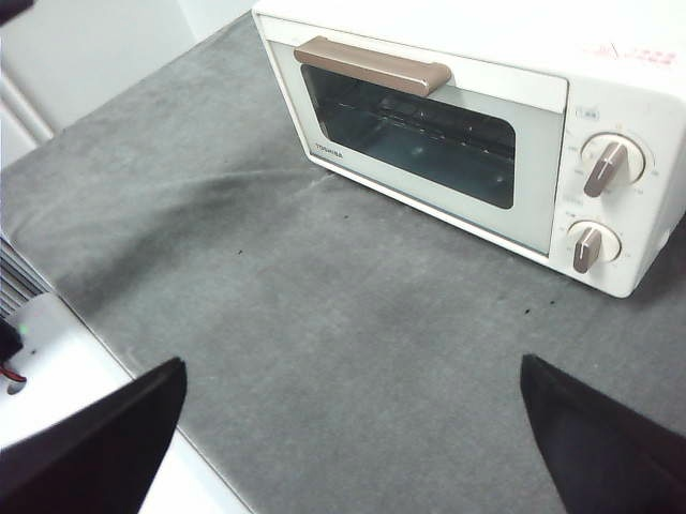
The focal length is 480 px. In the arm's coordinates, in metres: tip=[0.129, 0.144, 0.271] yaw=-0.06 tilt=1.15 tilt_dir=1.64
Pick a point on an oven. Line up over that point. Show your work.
Oven: pixel (482, 64)
Where the gripper would land: below the image
Error right in the image: about 0.071 m
Error up in the image: about 0.237 m
Image right, in the arm's axes = (cos(yaw), sin(yaw)) = (cos(-0.06), sin(-0.06)) = (0.998, -0.060)
Image up, in the arm's axes = (-sin(yaw), cos(yaw)) = (0.060, 0.998)
Move = error right * image right + error up * image up = 0.071 * (0.998, -0.060) + 0.237 * (0.060, 0.998) = (0.085, 0.232) m
Target = tip + move = (0.129, 0.144) + (0.085, 0.232) = (0.214, 0.376) m
Length of the move = sqrt(0.085^2 + 0.232^2) = 0.247 m
Lined up before the move (within 0.02 m)? 0.247 >= 0.02, so no
